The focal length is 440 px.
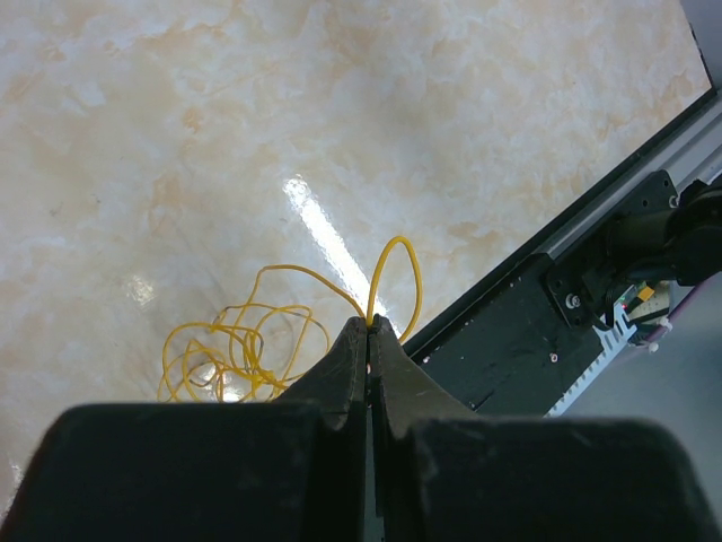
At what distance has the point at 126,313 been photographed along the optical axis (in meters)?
0.26

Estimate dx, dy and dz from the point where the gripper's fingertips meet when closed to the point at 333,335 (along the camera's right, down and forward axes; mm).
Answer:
(-24, 26, 162)

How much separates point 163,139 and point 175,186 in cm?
2.9

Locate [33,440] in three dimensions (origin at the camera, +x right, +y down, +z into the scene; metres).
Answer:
(-0.184, 0.093, 0.241)

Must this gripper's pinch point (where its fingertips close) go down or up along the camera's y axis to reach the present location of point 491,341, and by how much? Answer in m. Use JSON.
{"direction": "down", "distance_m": 0.038}

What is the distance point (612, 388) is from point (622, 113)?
0.887 ft

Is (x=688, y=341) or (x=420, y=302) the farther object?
(x=688, y=341)

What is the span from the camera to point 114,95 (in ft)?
0.84

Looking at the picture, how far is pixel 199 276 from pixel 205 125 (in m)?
0.10

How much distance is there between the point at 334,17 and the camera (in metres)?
0.31

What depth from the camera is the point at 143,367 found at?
0.26 meters

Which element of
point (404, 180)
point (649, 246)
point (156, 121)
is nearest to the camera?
point (156, 121)

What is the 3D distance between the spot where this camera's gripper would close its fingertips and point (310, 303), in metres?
0.16

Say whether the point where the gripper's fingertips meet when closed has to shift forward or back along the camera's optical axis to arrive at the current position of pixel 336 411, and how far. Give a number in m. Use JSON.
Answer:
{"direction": "back", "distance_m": 0.076}

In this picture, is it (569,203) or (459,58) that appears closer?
(459,58)

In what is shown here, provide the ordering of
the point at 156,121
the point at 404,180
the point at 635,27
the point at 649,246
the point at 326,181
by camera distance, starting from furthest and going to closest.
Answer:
1. the point at 635,27
2. the point at 649,246
3. the point at 404,180
4. the point at 326,181
5. the point at 156,121

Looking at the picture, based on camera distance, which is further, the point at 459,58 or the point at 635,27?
the point at 635,27

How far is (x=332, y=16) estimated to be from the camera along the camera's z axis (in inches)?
12.29

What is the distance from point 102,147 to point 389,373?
9.66 inches

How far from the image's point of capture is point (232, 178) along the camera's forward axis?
284mm

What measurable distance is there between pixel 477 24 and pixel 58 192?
1.092 feet

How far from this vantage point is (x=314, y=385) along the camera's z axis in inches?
3.46

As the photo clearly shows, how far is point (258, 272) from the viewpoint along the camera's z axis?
29.1 centimetres

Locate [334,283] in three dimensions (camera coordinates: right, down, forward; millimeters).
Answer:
(-23, 9, 311)

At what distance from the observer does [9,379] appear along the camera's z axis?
23.7 cm

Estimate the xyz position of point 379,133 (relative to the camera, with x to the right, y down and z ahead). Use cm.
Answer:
(1.0, -10.2, 32.6)

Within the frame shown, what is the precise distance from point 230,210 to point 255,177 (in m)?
0.03
